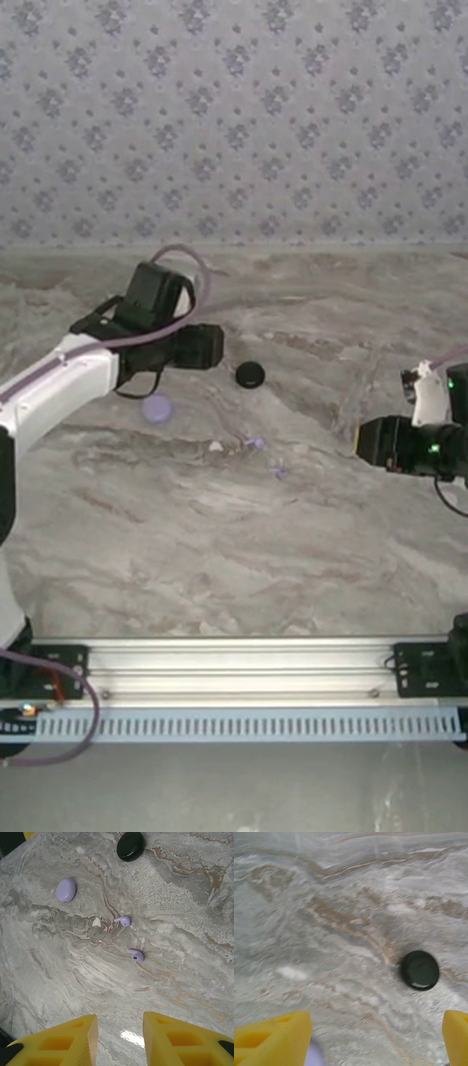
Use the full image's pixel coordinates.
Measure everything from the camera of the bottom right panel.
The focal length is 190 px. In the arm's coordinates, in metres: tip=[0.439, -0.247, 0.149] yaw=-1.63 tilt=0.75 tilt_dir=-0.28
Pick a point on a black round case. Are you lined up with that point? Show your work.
Black round case: at (419, 971)
Spot straight below the gripper: (353, 1011)
Offset right in the picture ≈ 0.073 m
Offset up in the picture ≈ 0.045 m
Picture right, in the arm's axes = (cos(yaw), sin(yaw)) = (cos(-1.63), sin(-1.63)) = (-0.059, -0.998)
Picture up, in the arm's axes = (-sin(yaw), cos(yaw)) = (0.998, -0.059)
Move = offset right × picture right + offset up × picture up = 0.073 × (-0.059, -0.998) + 0.045 × (0.998, -0.059) = (0.041, -0.076) m
Goal = tip + move = (0.439, -0.247) + (0.041, -0.076) = (0.480, -0.323) m
Distance to move = √(0.041² + (-0.076)²) = 0.086 m
Lined up (within 0.02 m)? 0.086 ≥ 0.02, so no
